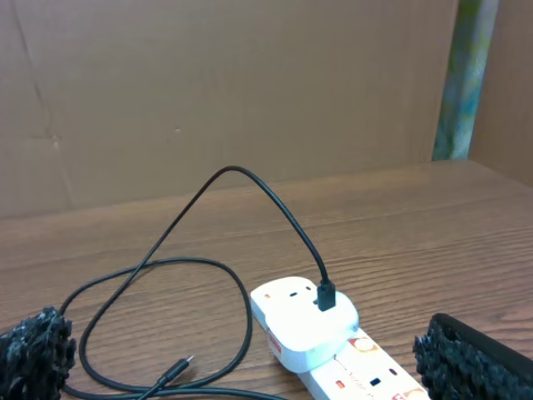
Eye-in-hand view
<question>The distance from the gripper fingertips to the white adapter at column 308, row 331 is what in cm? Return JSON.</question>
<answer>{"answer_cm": 17.9}</answer>
